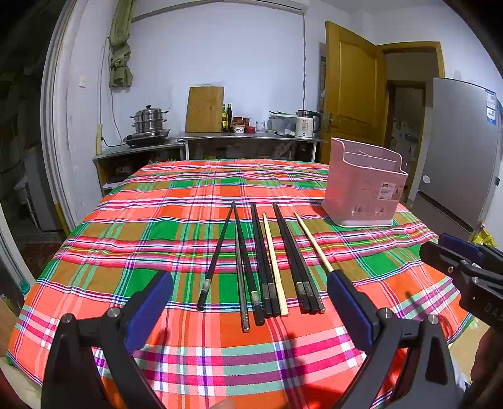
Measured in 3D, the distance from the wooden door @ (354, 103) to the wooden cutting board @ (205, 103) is 137 centimeters.
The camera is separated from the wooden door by 138 centimeters.
